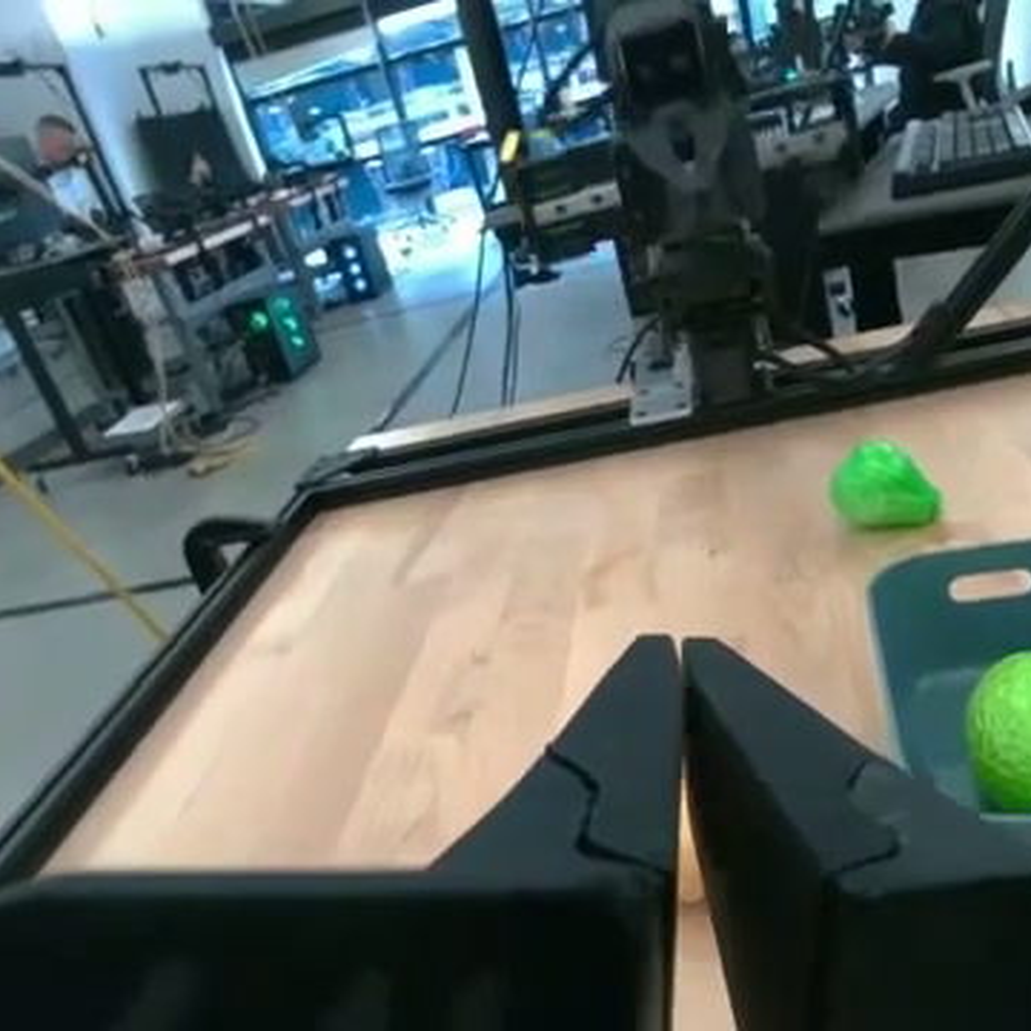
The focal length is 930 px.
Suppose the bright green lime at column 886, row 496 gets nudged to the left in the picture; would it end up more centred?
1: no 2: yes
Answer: 2
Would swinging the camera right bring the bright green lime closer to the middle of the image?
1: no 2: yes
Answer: 2
